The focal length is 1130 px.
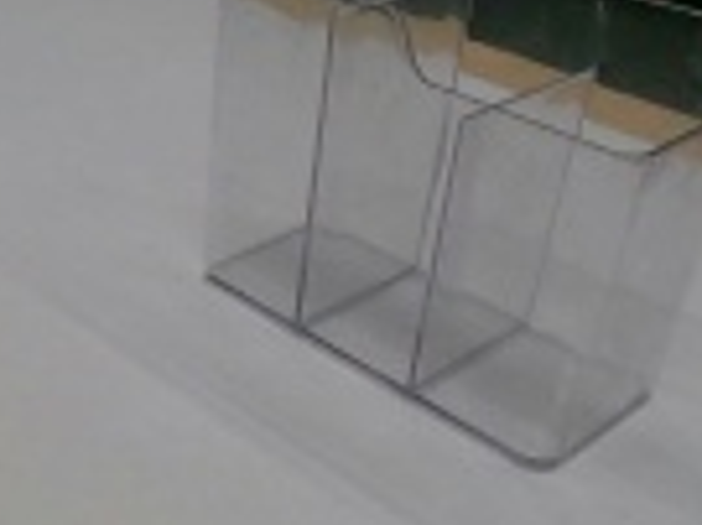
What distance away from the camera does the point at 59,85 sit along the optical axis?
48.8 cm

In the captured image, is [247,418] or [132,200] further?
[132,200]

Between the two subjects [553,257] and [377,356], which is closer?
[553,257]

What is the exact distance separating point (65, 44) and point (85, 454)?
0.309 m

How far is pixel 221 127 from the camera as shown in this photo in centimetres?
33.1

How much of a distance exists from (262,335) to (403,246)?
0.194ft

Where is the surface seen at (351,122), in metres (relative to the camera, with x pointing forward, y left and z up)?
(0.295, 0.001, 0.035)

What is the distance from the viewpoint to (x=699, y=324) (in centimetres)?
37.4

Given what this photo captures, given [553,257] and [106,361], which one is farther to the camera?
[106,361]

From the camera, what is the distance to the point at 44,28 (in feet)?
1.804

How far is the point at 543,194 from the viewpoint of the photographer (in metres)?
0.267

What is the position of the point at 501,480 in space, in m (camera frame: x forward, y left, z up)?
(0.291, -0.037, -0.055)

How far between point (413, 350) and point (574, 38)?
90 millimetres

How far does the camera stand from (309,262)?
1.062 feet

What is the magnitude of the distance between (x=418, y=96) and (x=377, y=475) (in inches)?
3.65

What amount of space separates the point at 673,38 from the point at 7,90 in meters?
0.290

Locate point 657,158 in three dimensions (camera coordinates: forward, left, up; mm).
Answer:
(255, -63, 21)

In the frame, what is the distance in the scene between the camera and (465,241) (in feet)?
0.934

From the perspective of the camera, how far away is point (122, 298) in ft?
1.117

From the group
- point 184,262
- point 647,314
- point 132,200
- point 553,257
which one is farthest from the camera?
point 132,200

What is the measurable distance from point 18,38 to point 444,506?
35.8cm

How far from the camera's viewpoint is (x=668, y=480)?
0.992 ft

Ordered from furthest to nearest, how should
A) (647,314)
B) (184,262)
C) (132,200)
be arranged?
(132,200) → (184,262) → (647,314)
